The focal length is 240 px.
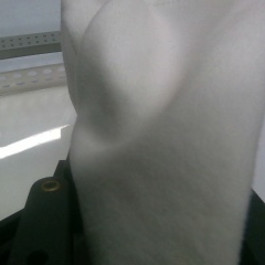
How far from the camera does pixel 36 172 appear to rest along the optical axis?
231 millimetres

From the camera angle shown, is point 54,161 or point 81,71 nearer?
point 81,71

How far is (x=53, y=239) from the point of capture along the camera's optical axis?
0.056m

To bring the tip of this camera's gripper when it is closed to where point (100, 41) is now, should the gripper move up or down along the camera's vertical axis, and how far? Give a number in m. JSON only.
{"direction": "up", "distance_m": 0.036}

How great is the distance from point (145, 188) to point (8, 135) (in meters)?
0.207

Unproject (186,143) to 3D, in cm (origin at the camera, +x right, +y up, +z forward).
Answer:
(1.3, -0.3, 6.3)

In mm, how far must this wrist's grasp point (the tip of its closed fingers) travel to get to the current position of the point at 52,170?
148

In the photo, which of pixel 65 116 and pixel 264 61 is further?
pixel 65 116

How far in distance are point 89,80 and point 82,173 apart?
0.102 feet

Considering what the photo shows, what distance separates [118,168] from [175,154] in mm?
17

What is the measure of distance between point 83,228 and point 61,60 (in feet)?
0.577

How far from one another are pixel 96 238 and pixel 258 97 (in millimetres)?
59

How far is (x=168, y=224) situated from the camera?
0.062m

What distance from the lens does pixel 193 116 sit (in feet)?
0.209

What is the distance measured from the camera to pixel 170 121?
0.215ft

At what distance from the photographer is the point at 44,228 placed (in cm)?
5.9

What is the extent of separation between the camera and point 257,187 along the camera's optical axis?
31.4 cm

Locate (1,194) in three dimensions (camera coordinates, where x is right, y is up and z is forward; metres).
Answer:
(-0.126, -0.060, 0.217)

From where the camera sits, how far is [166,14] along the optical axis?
0.260 ft

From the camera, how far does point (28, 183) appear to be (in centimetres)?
22.7

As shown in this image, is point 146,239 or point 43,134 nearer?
point 146,239

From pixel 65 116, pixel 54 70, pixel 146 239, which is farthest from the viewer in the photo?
pixel 65 116

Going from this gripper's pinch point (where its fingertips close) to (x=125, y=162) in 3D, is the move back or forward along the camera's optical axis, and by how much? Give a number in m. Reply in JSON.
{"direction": "back", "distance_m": 0.046}

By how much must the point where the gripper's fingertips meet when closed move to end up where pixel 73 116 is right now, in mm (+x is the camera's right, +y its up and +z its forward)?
(-59, 25, 137)

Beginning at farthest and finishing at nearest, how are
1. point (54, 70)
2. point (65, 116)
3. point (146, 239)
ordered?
point (65, 116) → point (54, 70) → point (146, 239)

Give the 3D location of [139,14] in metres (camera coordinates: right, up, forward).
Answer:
(0.002, 0.038, 0.078)
